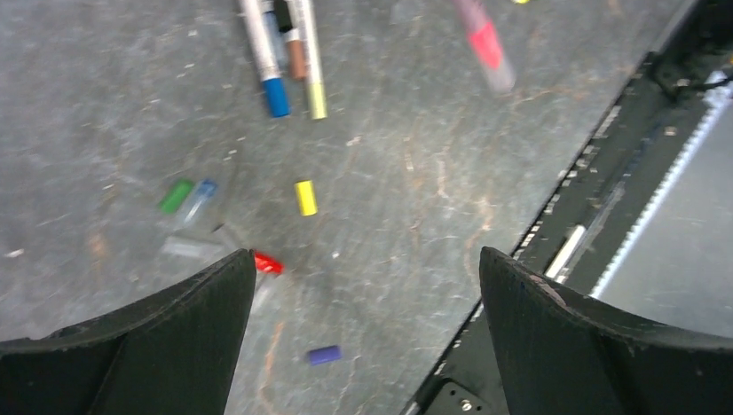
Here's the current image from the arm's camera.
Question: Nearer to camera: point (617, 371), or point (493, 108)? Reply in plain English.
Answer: Point (617, 371) is closer to the camera.

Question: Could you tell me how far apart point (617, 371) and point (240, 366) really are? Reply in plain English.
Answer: ~356 mm

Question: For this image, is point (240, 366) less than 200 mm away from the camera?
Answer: No.

